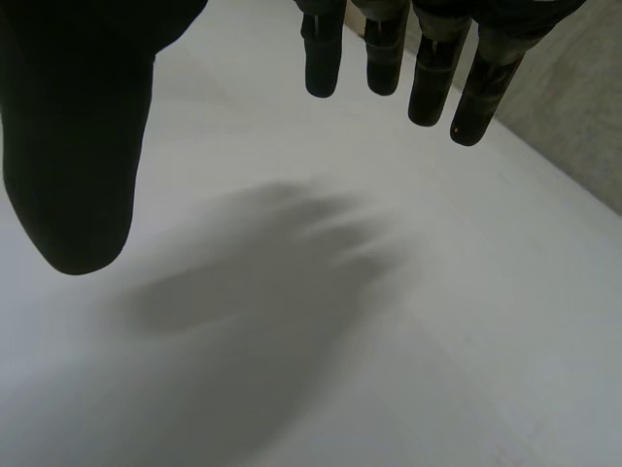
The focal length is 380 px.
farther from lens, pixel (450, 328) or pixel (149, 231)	pixel (450, 328)
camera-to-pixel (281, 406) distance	5.5 inches
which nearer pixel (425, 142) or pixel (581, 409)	pixel (581, 409)
